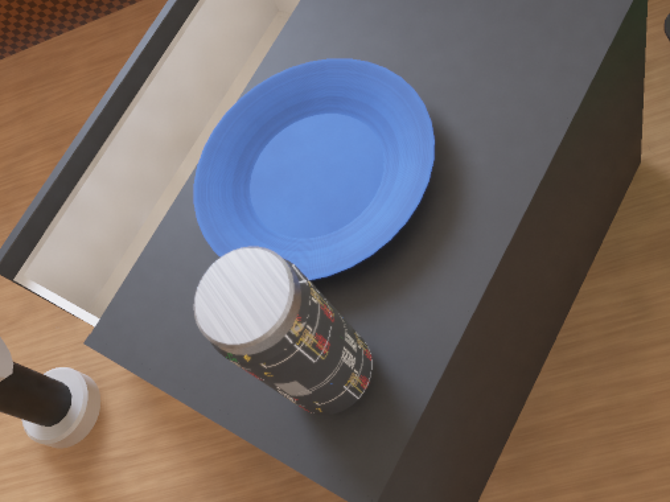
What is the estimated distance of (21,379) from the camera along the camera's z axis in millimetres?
849

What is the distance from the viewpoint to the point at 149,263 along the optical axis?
0.641 metres

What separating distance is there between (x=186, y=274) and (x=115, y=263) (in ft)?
0.784

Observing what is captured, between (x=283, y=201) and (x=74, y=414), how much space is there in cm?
47.0

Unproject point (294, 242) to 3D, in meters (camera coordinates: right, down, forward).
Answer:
(-0.032, -0.007, 0.596)

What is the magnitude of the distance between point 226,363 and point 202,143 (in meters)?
0.365

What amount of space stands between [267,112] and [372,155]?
10.6 centimetres

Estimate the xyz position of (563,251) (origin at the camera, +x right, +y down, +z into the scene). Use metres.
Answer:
(0.207, 0.001, 0.693)

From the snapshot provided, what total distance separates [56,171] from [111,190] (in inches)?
2.57

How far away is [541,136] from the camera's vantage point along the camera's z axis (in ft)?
1.874

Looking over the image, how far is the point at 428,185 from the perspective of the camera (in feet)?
1.919

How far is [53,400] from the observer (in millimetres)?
895

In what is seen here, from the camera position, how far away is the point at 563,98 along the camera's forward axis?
0.578m

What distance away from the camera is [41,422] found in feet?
2.958

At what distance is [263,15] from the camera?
896 mm

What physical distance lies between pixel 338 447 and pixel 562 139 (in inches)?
10.85

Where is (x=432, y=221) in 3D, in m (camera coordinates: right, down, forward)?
(0.073, -0.022, 0.571)

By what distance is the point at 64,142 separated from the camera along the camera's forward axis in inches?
46.18
